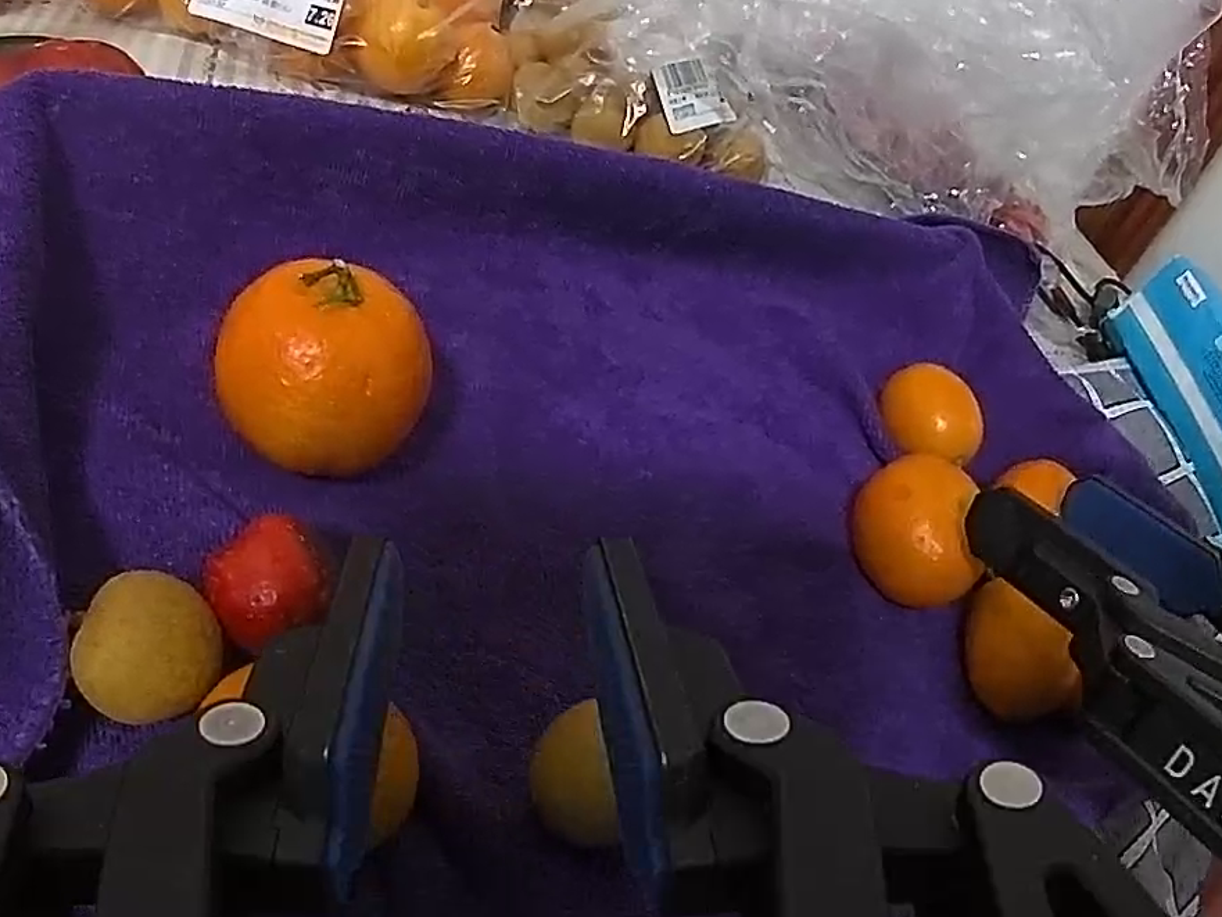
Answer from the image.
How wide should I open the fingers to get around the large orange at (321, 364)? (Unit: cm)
Probably around 4.2 cm.
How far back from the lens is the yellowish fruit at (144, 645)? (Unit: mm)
Depth: 116 mm.
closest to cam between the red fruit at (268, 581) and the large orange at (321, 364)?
Should be the red fruit.
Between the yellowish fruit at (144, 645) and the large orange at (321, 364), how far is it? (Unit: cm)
I get 5.9 cm.
